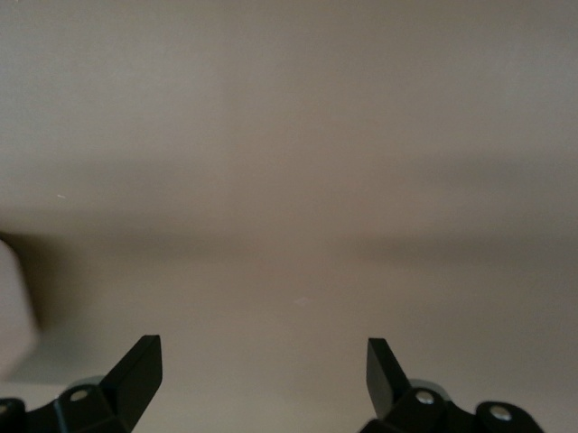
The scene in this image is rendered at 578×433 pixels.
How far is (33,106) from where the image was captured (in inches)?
16.26

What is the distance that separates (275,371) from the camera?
0.488 metres

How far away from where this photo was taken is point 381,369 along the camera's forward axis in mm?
122

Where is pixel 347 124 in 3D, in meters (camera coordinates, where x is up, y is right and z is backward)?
(0.102, 0.061, -0.379)

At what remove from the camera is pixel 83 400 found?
102mm

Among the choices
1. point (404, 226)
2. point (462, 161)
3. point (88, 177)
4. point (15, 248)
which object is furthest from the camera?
point (15, 248)

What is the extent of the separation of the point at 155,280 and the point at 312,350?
23.0 cm

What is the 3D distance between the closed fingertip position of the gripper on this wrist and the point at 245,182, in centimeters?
27.1

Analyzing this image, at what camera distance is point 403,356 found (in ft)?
1.502

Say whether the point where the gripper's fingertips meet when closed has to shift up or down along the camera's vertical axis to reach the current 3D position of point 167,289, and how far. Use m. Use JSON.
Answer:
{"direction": "down", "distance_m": 0.036}

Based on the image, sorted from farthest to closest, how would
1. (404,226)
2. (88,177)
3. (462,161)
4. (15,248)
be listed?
(15,248) > (88,177) > (404,226) > (462,161)

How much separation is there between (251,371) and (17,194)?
0.392 meters

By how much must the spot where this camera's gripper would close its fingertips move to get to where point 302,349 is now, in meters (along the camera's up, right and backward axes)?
(-0.119, 0.027, -0.308)

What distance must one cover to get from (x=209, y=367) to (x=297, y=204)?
0.278 meters

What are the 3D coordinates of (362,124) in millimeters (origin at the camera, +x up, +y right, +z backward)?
(101, 77, -377)

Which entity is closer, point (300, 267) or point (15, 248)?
point (300, 267)

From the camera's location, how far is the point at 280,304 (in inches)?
17.92

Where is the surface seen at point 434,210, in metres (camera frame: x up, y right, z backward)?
(0.008, 0.163, -0.396)

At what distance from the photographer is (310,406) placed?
0.501m

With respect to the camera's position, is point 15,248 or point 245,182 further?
point 15,248

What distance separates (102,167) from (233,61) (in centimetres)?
20.7

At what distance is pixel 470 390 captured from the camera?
46.1cm

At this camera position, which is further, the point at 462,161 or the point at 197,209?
the point at 197,209

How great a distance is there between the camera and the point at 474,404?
0.467 m

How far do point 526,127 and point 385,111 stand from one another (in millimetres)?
146

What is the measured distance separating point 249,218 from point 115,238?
0.184m

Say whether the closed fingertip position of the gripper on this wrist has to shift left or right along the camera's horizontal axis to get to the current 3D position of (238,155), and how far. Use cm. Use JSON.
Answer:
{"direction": "left", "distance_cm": 5.0}
